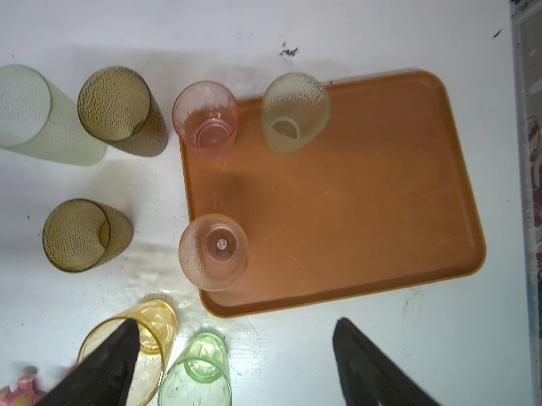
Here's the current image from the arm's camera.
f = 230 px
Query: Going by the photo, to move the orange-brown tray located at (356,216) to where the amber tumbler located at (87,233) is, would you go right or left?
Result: left
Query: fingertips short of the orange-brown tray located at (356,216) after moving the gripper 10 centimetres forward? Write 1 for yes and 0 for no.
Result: 1
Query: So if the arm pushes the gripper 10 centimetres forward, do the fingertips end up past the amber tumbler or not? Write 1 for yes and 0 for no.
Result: 0
